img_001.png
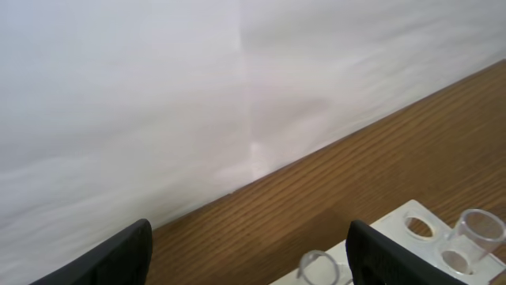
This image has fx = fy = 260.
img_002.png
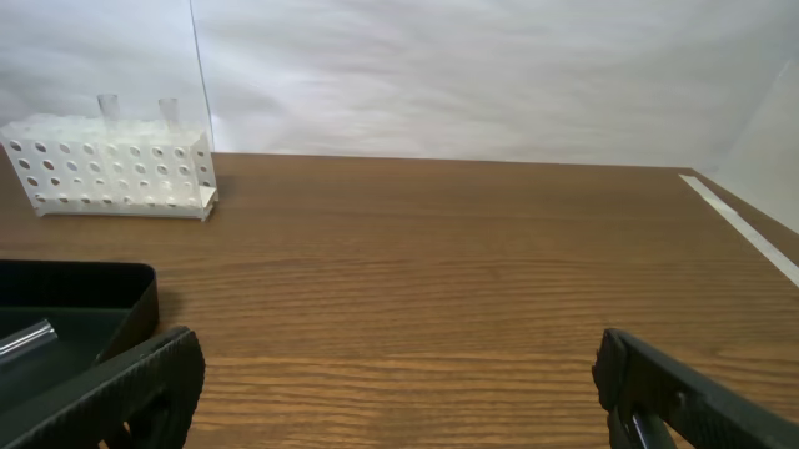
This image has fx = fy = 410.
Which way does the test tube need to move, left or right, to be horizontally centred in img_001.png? left
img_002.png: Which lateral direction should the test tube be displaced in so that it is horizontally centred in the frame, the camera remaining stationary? right
